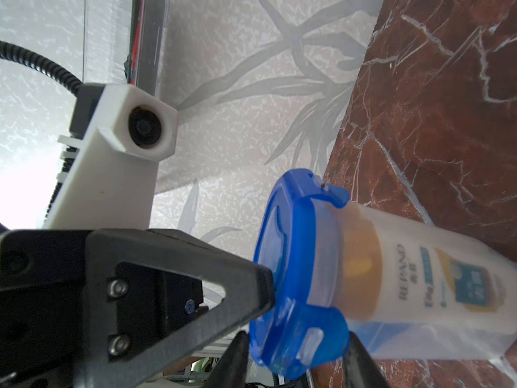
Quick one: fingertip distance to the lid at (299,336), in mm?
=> 14
